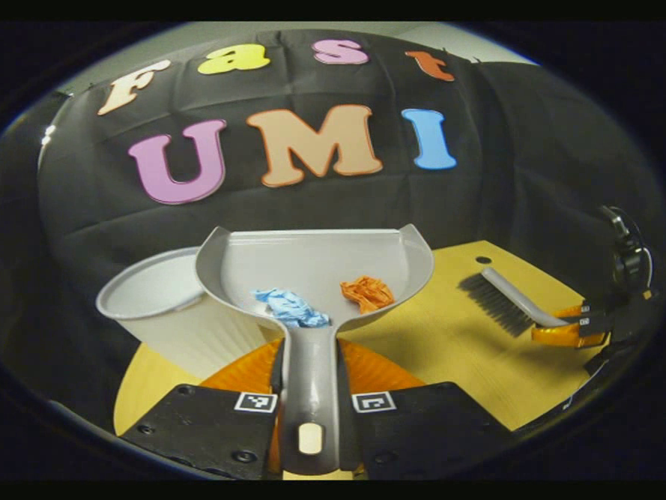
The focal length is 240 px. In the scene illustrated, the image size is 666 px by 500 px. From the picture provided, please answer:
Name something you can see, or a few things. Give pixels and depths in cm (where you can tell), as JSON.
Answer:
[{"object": "garbage bin", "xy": [165, 311]}, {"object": "dustpan", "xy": [315, 262], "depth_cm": 22.9}]

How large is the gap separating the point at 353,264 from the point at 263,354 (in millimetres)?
136

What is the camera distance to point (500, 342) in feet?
1.07

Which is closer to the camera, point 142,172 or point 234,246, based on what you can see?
point 234,246

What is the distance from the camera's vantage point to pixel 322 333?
0.13 metres

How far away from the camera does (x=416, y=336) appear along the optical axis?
0.40m

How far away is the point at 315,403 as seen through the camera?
91 mm

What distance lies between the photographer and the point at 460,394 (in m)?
0.06

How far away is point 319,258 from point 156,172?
63.2 cm

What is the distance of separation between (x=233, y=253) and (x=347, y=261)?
11.8cm

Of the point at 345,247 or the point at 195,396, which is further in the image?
the point at 345,247

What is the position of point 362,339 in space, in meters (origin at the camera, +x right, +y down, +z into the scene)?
(0.057, 0.187, 0.410)

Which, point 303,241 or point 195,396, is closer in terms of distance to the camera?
point 195,396

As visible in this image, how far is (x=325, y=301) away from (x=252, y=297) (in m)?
0.06

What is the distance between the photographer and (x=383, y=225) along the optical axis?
2.409 feet

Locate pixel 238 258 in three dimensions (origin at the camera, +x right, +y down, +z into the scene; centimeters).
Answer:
(-9.6, 0.9, 22.8)

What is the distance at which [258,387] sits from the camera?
0.08 m

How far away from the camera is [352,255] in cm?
23.6
